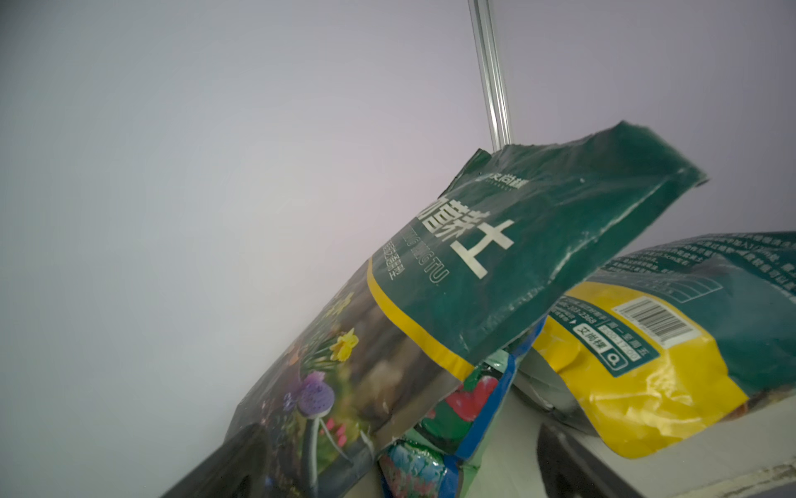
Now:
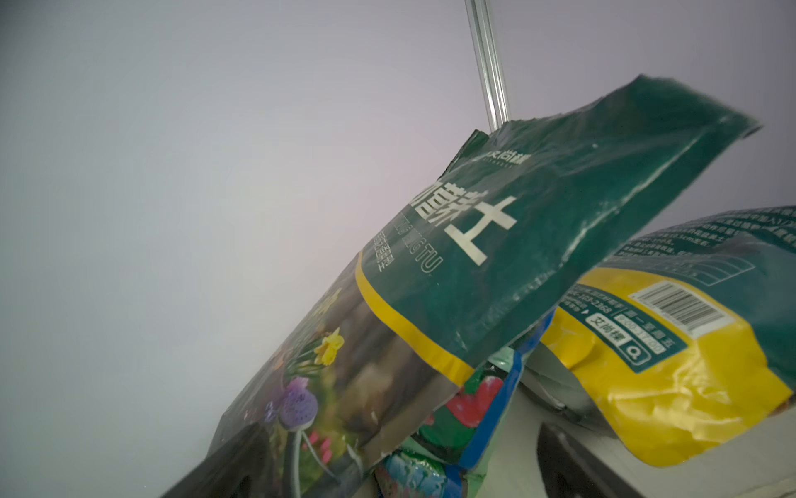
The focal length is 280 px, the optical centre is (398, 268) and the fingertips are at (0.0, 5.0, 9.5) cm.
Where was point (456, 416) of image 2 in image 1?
[455, 410]
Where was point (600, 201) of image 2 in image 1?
[582, 230]
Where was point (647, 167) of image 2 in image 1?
[621, 205]
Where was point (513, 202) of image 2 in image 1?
[511, 225]
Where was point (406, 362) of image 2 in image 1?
[415, 359]
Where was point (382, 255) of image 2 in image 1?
[392, 264]
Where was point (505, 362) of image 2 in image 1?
[500, 363]
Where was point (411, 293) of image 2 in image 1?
[421, 300]
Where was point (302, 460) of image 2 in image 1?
[320, 444]
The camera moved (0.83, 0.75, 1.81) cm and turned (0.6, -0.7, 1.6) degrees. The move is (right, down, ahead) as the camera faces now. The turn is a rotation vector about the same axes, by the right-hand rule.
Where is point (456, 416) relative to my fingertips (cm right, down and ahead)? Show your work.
Match in image 1: (455, 410)
Lens distortion: small
Corrected for the turn = (455, 410) rotated by (-0.6, 0.7, -1.6) degrees = (463, 412)
Disparity in x = 463 − 456 = 7 px, too small to triangulate
Estimated depth ≈ 16.4 cm
Right of the camera ≈ 3.4 cm
Down from the camera ≈ 8.1 cm
From the fingertips = (right, down, depth) − fingertips = (3.4, 8.1, 16.4) − (0.0, 5.0, 9.5) = (3.4, 3.1, 6.9) cm
If I closed now, would that point be between the fingertips? no
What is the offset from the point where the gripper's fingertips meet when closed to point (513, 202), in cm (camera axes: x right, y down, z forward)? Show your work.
Match in image 1: (511, 225)
Lens distortion: small, but non-square pixels can throw off triangulation
Estimated depth ≈ 11.9 cm
Right of the camera ≈ 4.9 cm
Down from the camera ≈ -2.6 cm
From the fingertips = (right, down, depth) − fingertips = (4.9, -2.6, 11.9) − (0.0, 5.0, 9.5) = (4.9, -7.6, 2.4) cm
If I closed now, would that point be between the fingertips? no
